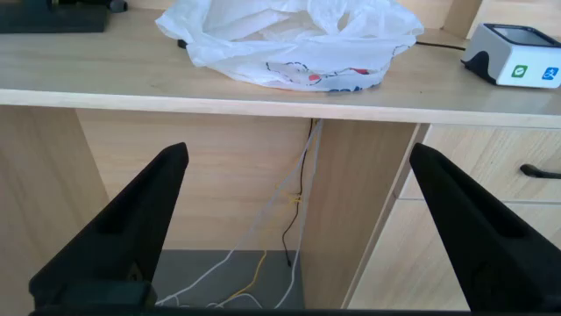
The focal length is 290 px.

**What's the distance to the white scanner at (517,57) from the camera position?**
Judging by eye, the white scanner at (517,57) is 39.4 centimeters from the camera.

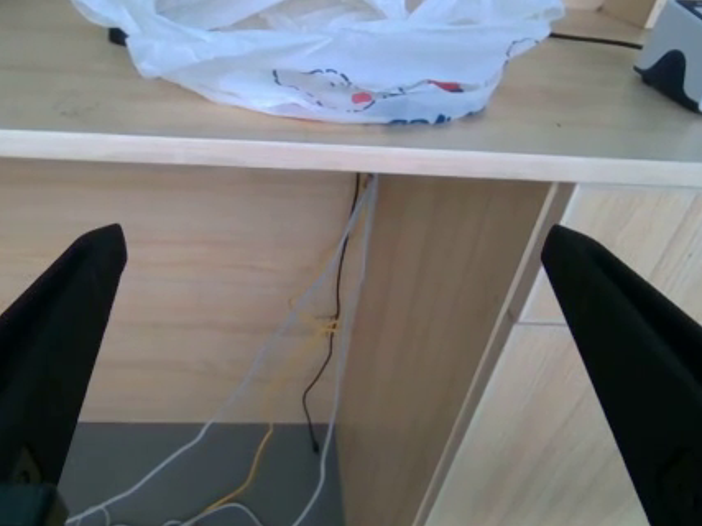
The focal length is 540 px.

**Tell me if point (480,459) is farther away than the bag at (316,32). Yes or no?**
Yes

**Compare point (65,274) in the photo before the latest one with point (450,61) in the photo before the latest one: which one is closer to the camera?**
Between point (65,274) in the photo before the latest one and point (450,61) in the photo before the latest one, the lens is nearest to point (65,274) in the photo before the latest one.

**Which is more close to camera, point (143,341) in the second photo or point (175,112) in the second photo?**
Of point (143,341) in the second photo and point (175,112) in the second photo, the lower depth value goes to point (175,112) in the second photo.

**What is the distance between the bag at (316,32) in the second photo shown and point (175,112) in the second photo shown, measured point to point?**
The 3D distance between the bag at (316,32) in the second photo shown and point (175,112) in the second photo shown comes to 10.6 centimeters.

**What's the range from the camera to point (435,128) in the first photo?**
The camera sees point (435,128) in the first photo at a depth of 35.9 centimeters.

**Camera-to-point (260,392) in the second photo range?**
Judging by eye, point (260,392) in the second photo is 115.0 centimeters from the camera.

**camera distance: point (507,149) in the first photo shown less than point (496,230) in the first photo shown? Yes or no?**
No

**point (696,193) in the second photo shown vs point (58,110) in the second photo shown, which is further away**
Between point (696,193) in the second photo shown and point (58,110) in the second photo shown, the more distant from the lens is point (696,193) in the second photo shown.

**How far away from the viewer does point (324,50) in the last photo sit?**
Point (324,50) in the last photo lies at roughly 33.6 centimeters from the camera.

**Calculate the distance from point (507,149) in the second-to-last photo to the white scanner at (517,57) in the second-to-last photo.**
The straight-line distance between point (507,149) in the second-to-last photo and the white scanner at (517,57) in the second-to-last photo is 12.9 centimeters.

